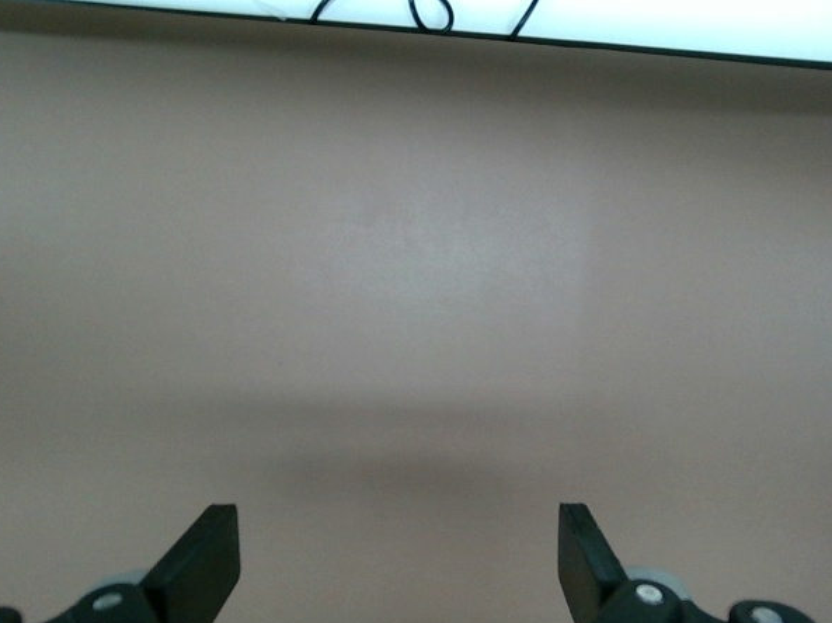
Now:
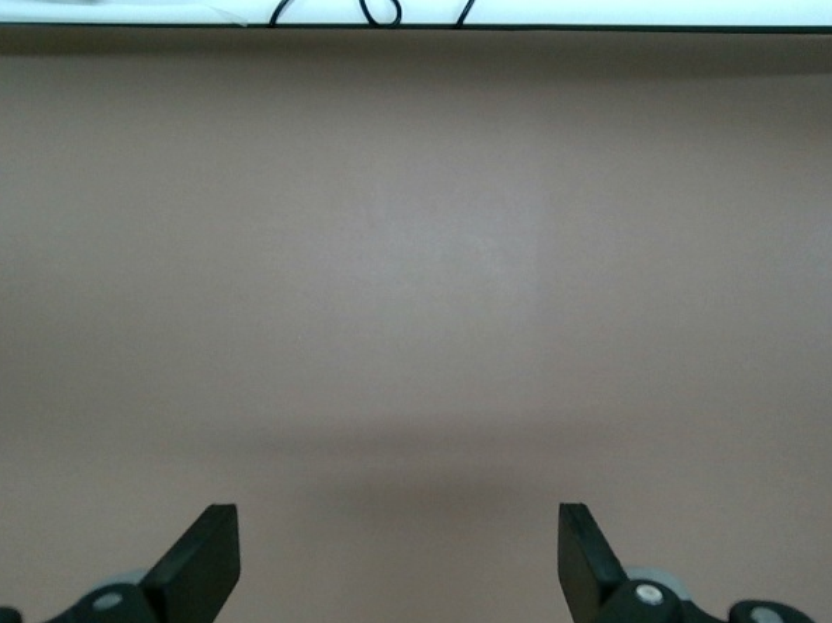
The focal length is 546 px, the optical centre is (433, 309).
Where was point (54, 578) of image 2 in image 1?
[42, 601]
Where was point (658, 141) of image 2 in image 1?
[713, 176]
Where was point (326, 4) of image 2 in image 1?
[373, 4]
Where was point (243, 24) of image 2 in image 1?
[282, 18]
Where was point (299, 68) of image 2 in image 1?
[340, 70]
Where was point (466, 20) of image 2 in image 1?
[521, 32]
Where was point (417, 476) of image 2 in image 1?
[438, 513]
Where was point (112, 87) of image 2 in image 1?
[137, 76]
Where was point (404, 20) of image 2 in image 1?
[456, 27]
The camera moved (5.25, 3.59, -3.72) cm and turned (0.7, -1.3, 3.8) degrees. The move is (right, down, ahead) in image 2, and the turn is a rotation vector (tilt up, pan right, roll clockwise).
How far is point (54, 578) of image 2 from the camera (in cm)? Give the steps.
Match in image 1: (42, 601)
Lens distortion: small
With the camera's turn undone = (42, 601) rotated by (-0.7, 1.3, -3.8) degrees = (78, 630)
Disparity in y = 630 − 578 = 52 px
Pixels from centre = 630 − 309 = 321 px
Depth = (focal length × move down − pixels from centre × move ahead) / disparity = (546 × 3.59 − 321 × (-3.72)) / 52 = (1960.14 − (-1194.12)) / 52 = 3154.26 / 52 = 60.7 cm
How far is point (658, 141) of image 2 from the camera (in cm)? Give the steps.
Match in image 1: (713, 176)
Lens distortion: small
With the camera's turn undone = (713, 176) rotated by (-0.7, 1.3, -3.8) degrees = (719, 163)
Disparity in x = 719 − 658 = 61 px
Pixels from centre = 719 − 433 = 286 px
Depth = (focal length × move right − pixels from centre × move ahead) / disparity = (546 × 5.25 − 286 × (-3.72)) / 61 = (2866.5 − (-1063.92)) / 61 = 3930.42 / 61 = 64.4 cm
